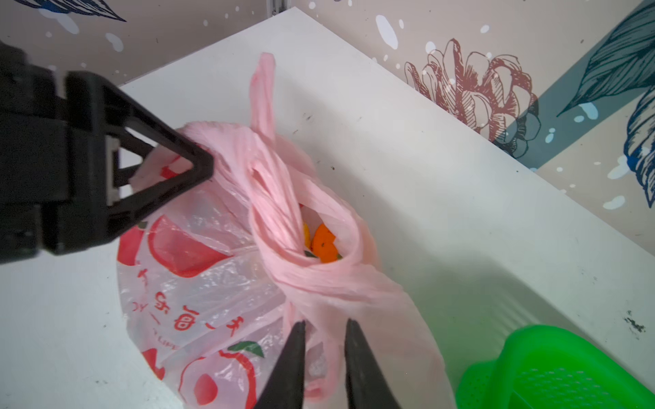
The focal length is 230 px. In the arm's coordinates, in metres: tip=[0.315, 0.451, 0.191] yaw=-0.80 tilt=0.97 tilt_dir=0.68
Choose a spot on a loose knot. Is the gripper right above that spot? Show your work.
Loose knot: pixel (283, 226)
Where the gripper would land: (304, 333)
Offset right in the image ≈ -0.021 m
Offset up in the image ≈ 0.051 m
Image right, in the arm's axes = (cos(yaw), sin(yaw)) = (cos(-0.80), sin(-0.80)) = (0.697, -0.717)
Image up, in the arm's axes = (-sin(yaw), cos(yaw)) = (0.717, 0.697)
Move = offset right × image right + offset up × image up = -0.021 × (0.697, -0.717) + 0.051 × (0.717, 0.697) = (0.022, 0.051) m
Target = tip + move = (0.315, 0.451) + (0.022, 0.051) = (0.337, 0.502) m
Length of the move = √(0.022² + 0.051²) = 0.056 m
Lined up (within 0.02 m)? 0.056 ≥ 0.02, so no
